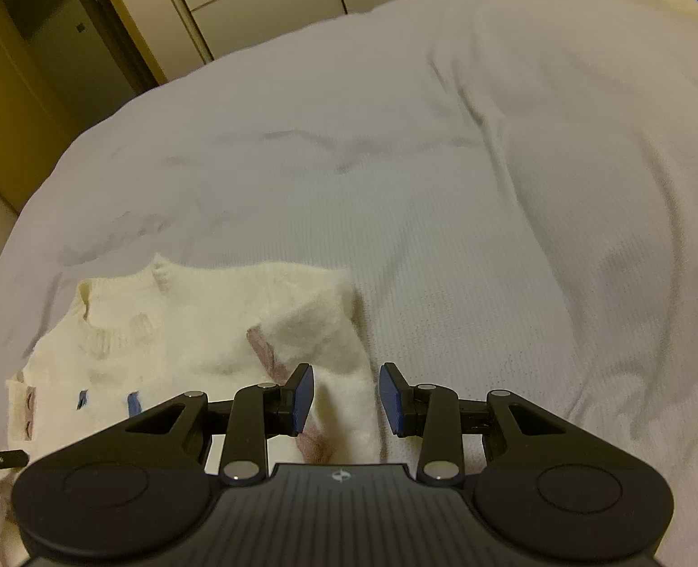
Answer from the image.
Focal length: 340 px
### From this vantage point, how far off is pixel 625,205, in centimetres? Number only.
17.4

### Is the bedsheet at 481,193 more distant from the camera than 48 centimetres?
Nope

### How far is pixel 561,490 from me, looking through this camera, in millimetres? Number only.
43

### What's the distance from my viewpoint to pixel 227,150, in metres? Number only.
0.334

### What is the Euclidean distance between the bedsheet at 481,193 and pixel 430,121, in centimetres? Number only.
10.3

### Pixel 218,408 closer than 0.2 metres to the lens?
Yep

